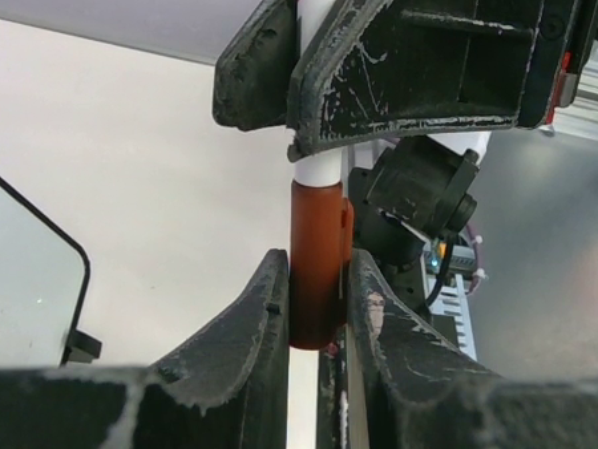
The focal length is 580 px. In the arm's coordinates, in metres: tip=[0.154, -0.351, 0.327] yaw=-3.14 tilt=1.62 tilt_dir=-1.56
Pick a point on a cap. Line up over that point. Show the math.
Cap: pixel (318, 230)
Going straight down, the gripper lands at: (319, 262)
Gap right in the picture ~ -0.006 m
Gap up in the picture ~ -0.011 m, after correcting for the viewing angle (in raw pixels, the point is above the landing spot)
Picture right, in the arm's axes = (cos(yaw), sin(yaw)) = (cos(-3.14), sin(-3.14)) = (-1.000, -0.002)
Picture up, in the arm's axes = (-sin(yaw), cos(yaw)) = (0.002, -1.000)
Move = gap right * picture right + gap up * picture up = -0.006 * (-1.000, -0.002) + (-0.011) * (0.002, -1.000) = (0.006, 0.011) m
Goal = tip + move = (0.154, -0.351) + (0.006, 0.011) = (0.160, -0.340) m
Distance to move = sqrt(0.006**2 + 0.011**2) = 0.013 m
Lined up before the move (within 0.02 m)? 0.013 < 0.02, so yes
